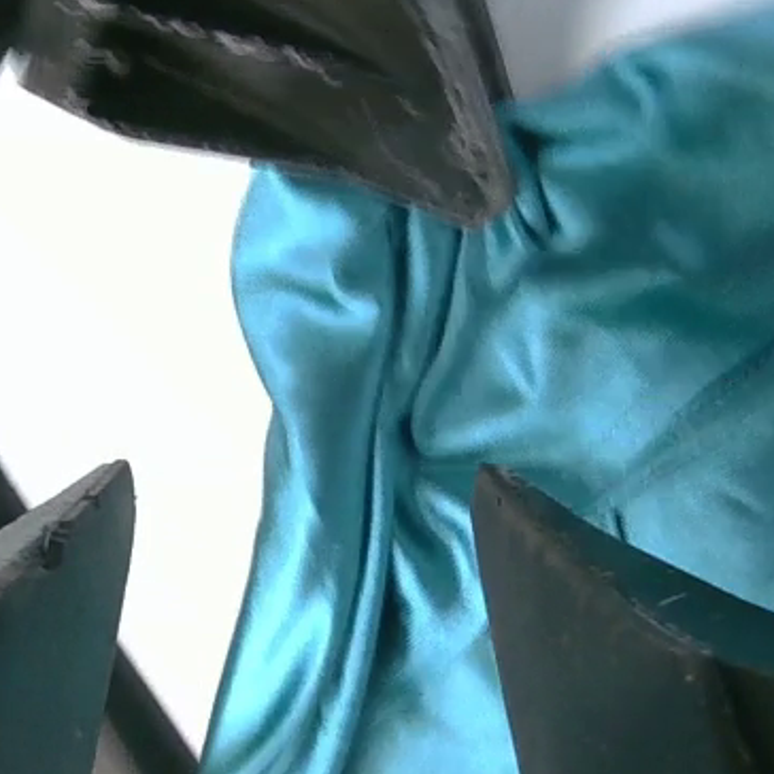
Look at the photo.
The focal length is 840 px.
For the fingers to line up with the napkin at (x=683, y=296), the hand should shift 7 centimeters right.
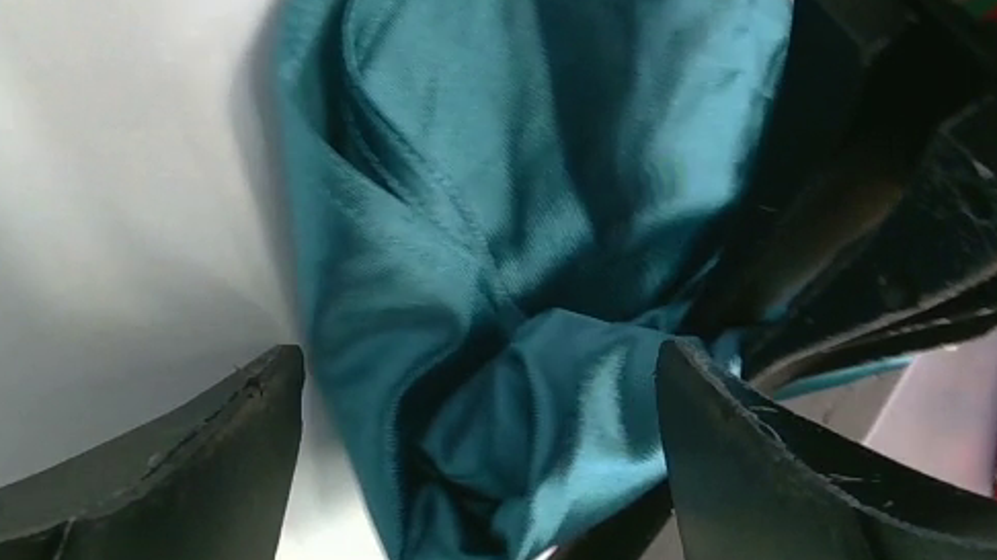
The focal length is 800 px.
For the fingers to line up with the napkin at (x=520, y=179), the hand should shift 1 centimeter right.
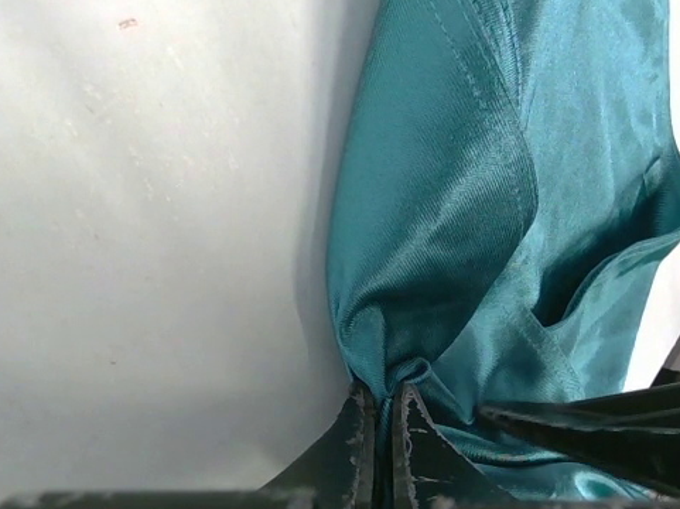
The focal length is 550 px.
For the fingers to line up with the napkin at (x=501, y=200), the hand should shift 3 centimeters right.
